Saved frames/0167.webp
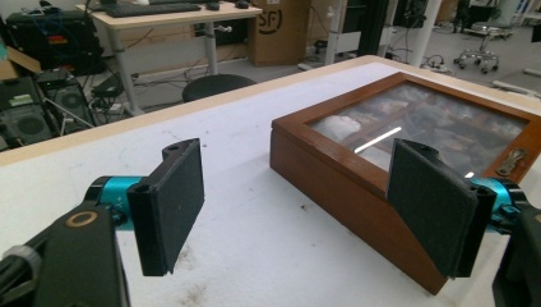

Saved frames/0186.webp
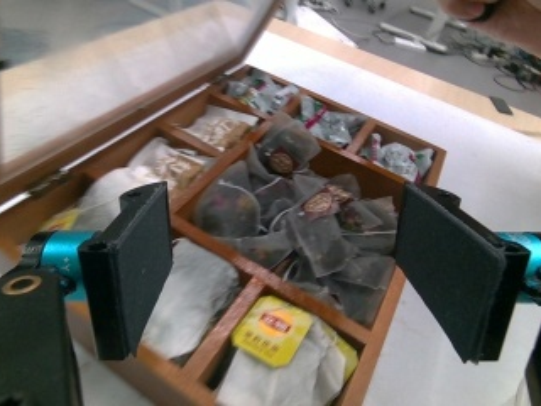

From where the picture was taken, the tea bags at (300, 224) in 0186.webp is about twenty-one centimetres away.
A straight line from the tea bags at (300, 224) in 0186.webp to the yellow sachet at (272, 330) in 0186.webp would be six centimetres long.
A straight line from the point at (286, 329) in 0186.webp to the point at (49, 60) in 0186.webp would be fifteen centimetres long.
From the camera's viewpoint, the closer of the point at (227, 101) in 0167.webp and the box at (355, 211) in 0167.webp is the box at (355, 211) in 0167.webp.
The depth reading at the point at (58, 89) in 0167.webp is one hundred thirty-four centimetres.
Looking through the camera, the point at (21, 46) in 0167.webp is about two hundred nine centimetres away.
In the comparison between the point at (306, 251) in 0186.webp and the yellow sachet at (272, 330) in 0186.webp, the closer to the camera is the yellow sachet at (272, 330) in 0186.webp.
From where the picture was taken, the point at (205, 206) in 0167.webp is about twenty-seven centimetres away.
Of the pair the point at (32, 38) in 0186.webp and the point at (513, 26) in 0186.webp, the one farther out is the point at (513, 26) in 0186.webp.
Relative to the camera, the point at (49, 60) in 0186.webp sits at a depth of fourteen centimetres.
